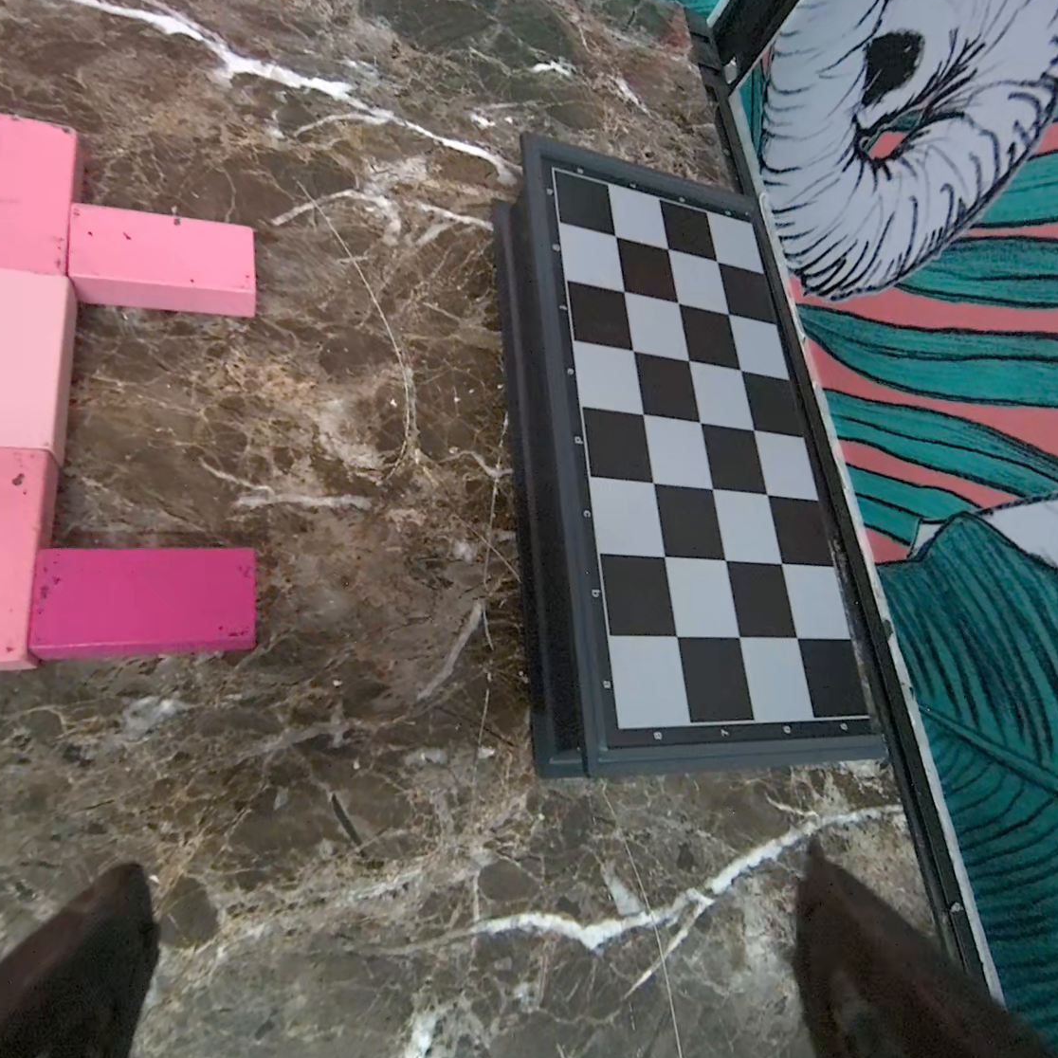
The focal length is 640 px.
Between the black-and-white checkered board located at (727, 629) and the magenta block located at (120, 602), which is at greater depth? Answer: The black-and-white checkered board, it's more distant.
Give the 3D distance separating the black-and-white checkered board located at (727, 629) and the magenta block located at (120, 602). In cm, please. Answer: Approximately 20.4 cm.
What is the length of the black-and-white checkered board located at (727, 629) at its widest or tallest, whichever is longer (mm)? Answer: Roughly 225 mm.
